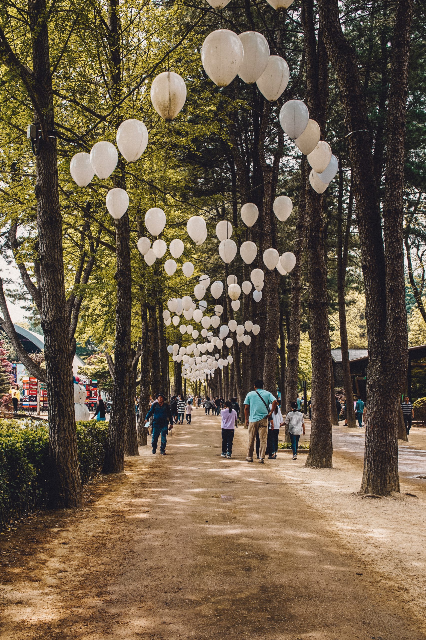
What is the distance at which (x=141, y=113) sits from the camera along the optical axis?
1152 cm

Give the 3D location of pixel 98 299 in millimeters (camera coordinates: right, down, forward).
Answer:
(-5147, -915, 21828)

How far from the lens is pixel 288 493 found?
8.58 m

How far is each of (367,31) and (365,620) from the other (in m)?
20.0

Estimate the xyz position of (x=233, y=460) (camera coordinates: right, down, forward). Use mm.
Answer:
(557, 3801, 13117)

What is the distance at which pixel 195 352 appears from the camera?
32844 millimetres

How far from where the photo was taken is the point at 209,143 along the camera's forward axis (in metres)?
20.2

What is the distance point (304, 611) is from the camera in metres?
3.70

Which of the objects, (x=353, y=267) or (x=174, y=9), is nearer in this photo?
(x=174, y=9)

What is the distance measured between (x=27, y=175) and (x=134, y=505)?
7061mm

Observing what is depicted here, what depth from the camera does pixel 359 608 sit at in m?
3.77

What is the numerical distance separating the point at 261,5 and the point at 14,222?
1092 centimetres

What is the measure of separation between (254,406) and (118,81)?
8652 millimetres

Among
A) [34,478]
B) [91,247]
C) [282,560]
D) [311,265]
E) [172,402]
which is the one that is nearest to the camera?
[282,560]

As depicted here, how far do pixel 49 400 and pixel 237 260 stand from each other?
23.3 m

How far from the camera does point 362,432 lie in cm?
2377

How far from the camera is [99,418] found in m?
20.8

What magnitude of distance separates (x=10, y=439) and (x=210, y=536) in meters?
2.96

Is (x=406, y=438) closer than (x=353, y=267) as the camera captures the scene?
Yes

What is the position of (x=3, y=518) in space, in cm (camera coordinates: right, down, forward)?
(-261, 247, 606)

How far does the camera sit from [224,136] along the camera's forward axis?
13.3 m

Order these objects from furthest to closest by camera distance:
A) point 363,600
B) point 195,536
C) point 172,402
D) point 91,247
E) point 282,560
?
1. point 172,402
2. point 91,247
3. point 195,536
4. point 282,560
5. point 363,600

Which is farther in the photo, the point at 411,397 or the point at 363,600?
the point at 411,397
